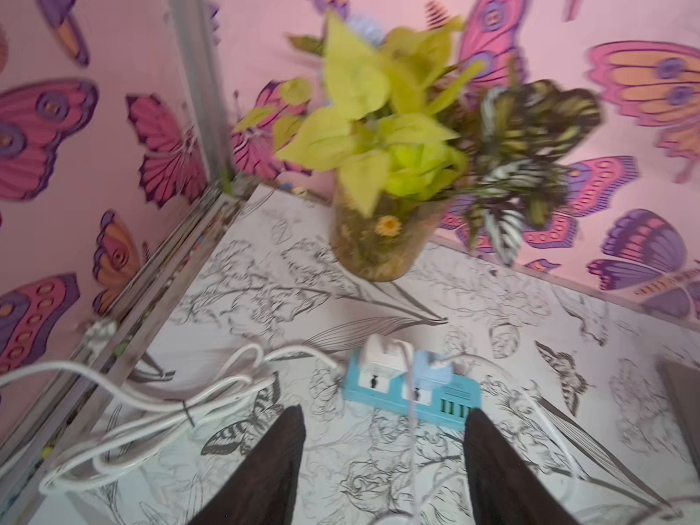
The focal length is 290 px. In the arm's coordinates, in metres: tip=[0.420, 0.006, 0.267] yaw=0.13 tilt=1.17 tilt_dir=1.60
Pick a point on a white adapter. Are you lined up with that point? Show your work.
White adapter: at (383, 362)
Going straight down, the gripper lands at: (320, 486)
Error right in the image ≈ 0.044 m
Error up in the image ≈ 0.092 m
Image right, in the arm's axes = (cos(yaw), sin(yaw)) = (cos(0.13), sin(0.13)) = (0.992, 0.130)
Image up, in the arm's axes = (-sin(yaw), cos(yaw)) = (-0.130, 0.992)
Move = error right · image right + error up · image up = 0.044 · (0.992, 0.130) + 0.092 · (-0.130, 0.992) = (0.032, 0.097) m
New position = tip + move = (0.420, 0.006) + (0.032, 0.097) = (0.452, 0.103) m
Length of the move = √(0.032² + 0.097²) = 0.102 m
Lined up (within 0.02 m)? 0.102 ≥ 0.02, so no
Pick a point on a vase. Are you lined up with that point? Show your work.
Vase: at (377, 243)
Going straight down, the gripper lands at: (320, 486)
Error right in the image ≈ 0.032 m
Error up in the image ≈ 0.226 m
Image right, in the arm's axes = (cos(yaw), sin(yaw)) = (cos(0.13), sin(0.13)) = (0.992, 0.130)
Image up, in the arm's axes = (-sin(yaw), cos(yaw)) = (-0.130, 0.992)
Move = error right · image right + error up · image up = 0.032 · (0.992, 0.130) + 0.226 · (-0.130, 0.992) = (0.002, 0.228) m
New position = tip + move = (0.420, 0.006) + (0.002, 0.228) = (0.422, 0.234) m
Length of the move = √(0.002² + 0.228²) = 0.228 m
Lined up (within 0.02 m)? 0.228 ≥ 0.02, so no
